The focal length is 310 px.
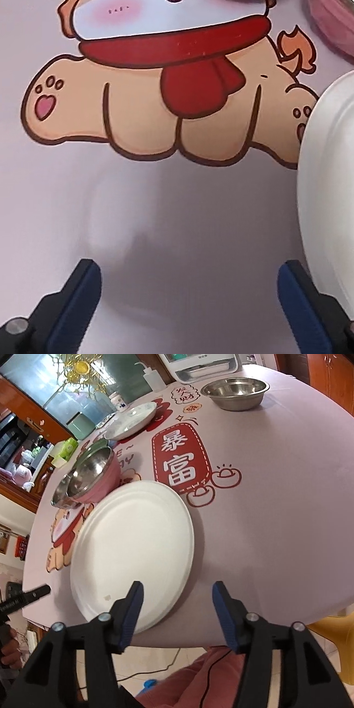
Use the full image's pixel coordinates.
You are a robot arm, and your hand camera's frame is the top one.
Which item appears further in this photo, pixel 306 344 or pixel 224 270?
pixel 224 270

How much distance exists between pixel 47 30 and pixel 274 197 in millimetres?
204

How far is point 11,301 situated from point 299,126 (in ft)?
0.70

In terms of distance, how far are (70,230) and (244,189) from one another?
104 mm

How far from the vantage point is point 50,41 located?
7.98 inches

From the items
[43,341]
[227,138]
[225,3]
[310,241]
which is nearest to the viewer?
[43,341]

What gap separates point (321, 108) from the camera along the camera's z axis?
17.9cm

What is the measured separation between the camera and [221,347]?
6.13 inches

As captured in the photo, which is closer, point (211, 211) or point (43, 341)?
point (43, 341)

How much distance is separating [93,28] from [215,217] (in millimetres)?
162

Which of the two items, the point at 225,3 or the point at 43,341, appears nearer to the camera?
the point at 43,341

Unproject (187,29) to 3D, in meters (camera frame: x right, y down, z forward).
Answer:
(0.007, -0.108, 0.211)

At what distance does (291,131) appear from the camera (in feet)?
0.64

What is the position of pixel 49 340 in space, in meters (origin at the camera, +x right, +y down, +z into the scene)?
(-0.034, 0.043, 0.069)

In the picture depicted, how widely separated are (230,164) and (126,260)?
0.08 metres

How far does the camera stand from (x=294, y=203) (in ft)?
0.59

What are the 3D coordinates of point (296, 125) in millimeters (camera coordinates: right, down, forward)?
(79, -35, 195)

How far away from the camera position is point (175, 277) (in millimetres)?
165

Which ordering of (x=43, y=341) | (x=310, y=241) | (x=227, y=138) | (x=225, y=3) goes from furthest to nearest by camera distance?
(x=225, y=3), (x=227, y=138), (x=310, y=241), (x=43, y=341)

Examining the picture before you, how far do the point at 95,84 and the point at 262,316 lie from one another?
0.18 m

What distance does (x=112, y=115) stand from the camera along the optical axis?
0.19 meters

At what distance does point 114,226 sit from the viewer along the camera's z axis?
0.17 meters

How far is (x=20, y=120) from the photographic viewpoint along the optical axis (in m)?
0.18
